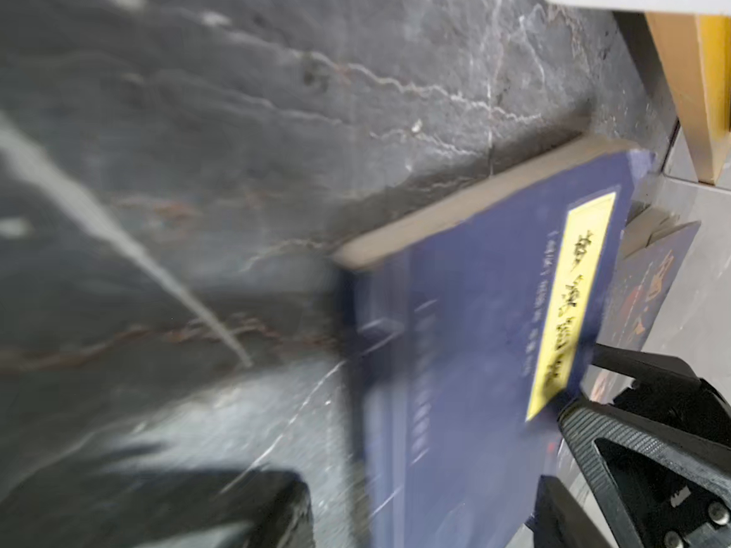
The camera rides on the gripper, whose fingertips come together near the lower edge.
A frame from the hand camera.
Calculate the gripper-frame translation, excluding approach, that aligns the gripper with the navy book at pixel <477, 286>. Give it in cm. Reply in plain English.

Approximately 1.5 centimeters right and 3.5 centimeters up.

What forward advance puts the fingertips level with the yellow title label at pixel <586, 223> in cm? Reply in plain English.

Estimated 7.5 centimeters.

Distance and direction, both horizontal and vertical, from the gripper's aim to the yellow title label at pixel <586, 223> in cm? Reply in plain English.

5.8 centimeters right and 3.4 centimeters up, then it's aligned.

